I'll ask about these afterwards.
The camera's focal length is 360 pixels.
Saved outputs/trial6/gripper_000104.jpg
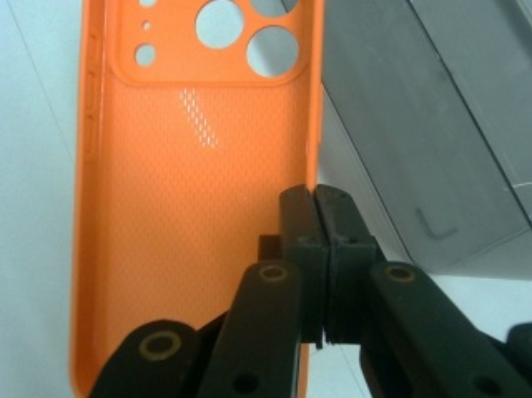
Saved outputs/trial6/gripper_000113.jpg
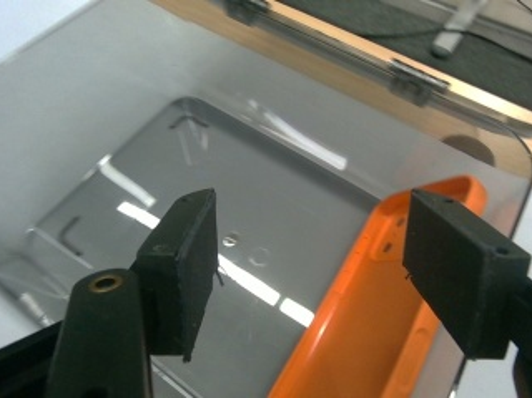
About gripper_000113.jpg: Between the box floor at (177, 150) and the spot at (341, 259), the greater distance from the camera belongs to the box floor at (177, 150).
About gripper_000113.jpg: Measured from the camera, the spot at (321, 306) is 20.5 cm away.
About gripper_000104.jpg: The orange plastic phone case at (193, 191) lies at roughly 10.3 cm from the camera.
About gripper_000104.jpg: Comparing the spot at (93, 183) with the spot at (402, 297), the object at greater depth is the spot at (93, 183).
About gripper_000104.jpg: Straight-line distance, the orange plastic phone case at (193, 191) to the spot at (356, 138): 14.6 cm.
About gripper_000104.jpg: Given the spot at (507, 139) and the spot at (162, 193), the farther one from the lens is the spot at (507, 139).
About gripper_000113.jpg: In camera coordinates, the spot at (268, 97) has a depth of 29.1 cm.
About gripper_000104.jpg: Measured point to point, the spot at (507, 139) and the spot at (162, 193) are 23.1 cm apart.
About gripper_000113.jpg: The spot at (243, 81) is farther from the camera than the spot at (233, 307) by 8.6 cm.
